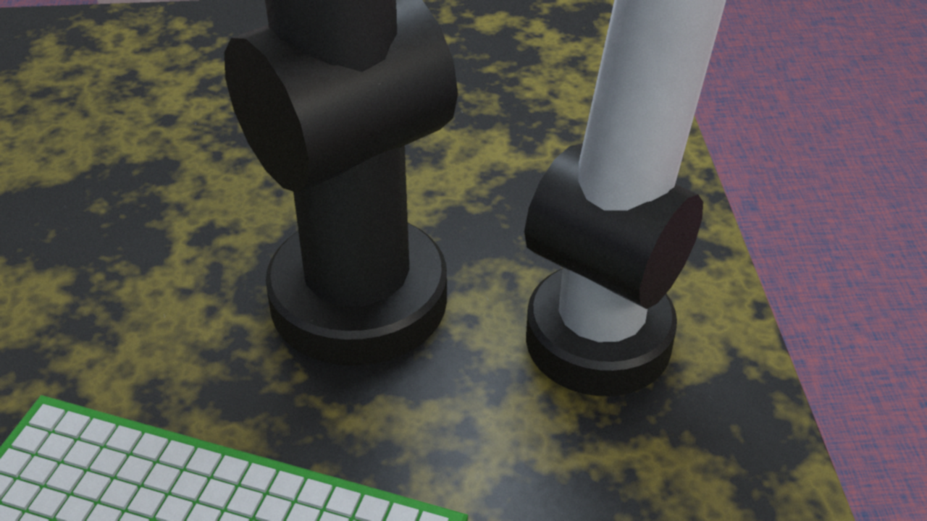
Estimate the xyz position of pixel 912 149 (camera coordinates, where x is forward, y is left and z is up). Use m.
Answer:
(1.968, -0.802, 0.199)

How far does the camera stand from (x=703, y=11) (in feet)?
1.99

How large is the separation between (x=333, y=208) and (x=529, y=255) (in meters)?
0.20

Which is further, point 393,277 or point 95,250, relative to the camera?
point 95,250

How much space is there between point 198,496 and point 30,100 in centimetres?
49.7

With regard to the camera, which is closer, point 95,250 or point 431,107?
point 431,107

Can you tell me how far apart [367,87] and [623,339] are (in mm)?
249

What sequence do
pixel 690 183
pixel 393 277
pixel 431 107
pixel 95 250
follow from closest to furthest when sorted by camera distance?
pixel 431 107, pixel 393 277, pixel 95 250, pixel 690 183

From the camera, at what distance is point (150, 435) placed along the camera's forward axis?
708 millimetres

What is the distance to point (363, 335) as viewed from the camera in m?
0.75

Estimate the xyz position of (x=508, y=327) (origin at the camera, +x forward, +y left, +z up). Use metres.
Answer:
(0.802, -0.033, -0.049)

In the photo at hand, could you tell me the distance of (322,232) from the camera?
2.382 ft

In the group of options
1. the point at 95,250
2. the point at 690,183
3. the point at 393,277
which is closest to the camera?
the point at 393,277

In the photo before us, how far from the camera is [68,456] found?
27.40 inches

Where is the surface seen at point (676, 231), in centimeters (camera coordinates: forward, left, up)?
(68.3, -13.2, 1.8)

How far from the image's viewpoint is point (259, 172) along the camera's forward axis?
3.056 ft

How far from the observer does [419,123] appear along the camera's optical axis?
68.1cm

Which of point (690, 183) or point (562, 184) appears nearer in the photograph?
point (562, 184)

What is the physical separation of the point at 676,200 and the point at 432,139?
34.2 cm

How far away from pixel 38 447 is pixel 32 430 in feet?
0.05

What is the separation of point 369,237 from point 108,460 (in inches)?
8.57

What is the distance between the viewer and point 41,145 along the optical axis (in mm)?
958

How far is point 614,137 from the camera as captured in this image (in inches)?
25.66
